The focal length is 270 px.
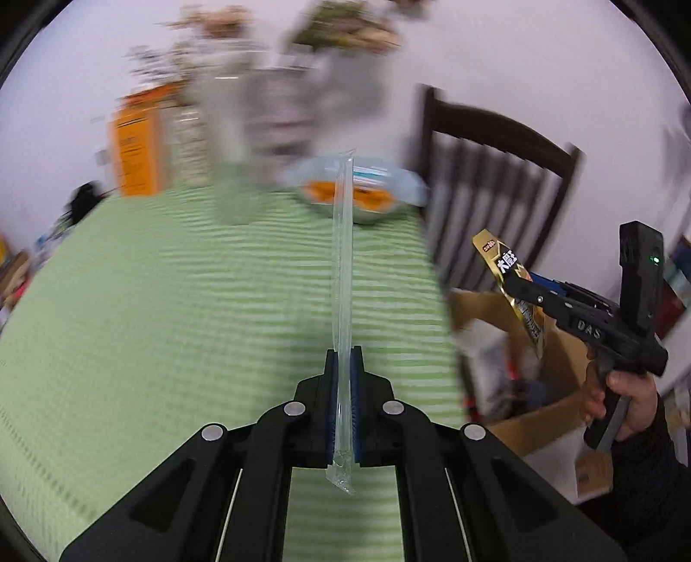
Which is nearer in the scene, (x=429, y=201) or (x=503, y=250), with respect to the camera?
(x=503, y=250)

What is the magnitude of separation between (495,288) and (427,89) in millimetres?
511

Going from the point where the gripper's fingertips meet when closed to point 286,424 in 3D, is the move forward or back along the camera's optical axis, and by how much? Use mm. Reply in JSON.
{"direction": "back", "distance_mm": 59}

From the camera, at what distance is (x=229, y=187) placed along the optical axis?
1.165 ft

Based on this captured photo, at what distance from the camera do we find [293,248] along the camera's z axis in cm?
34.6

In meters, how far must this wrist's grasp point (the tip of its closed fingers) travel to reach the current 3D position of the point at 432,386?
0.14

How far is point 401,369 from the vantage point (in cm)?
23.6

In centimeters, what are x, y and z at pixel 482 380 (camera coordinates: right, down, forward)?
(21.2, 13.7, 34.6)

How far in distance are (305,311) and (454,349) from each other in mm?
161

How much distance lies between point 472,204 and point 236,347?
507 millimetres

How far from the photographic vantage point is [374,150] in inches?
21.38

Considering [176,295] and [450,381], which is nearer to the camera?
[450,381]

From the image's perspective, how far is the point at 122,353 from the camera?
21.2 cm

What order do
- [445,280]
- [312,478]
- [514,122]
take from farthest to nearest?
[445,280]
[514,122]
[312,478]

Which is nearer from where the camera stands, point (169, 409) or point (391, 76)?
point (169, 409)

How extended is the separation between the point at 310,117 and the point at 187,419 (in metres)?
0.49

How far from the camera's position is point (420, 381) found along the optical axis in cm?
22.9

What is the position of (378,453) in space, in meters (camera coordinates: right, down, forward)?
(0.010, 0.047, 0.066)

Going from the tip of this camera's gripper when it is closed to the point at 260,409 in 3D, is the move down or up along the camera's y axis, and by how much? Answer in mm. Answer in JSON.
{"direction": "down", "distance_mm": 65}

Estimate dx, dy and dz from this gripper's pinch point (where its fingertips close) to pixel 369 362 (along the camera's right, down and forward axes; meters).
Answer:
(0.026, 0.032, 0.110)

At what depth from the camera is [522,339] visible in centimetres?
43.1

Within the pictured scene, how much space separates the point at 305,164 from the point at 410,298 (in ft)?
1.01

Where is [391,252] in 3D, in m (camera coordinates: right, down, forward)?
(0.065, -0.049, 0.344)

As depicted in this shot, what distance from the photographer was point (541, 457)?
0.33 m

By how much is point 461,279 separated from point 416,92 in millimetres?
459

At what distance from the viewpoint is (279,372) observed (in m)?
0.23

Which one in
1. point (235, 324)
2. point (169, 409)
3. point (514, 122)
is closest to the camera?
point (169, 409)
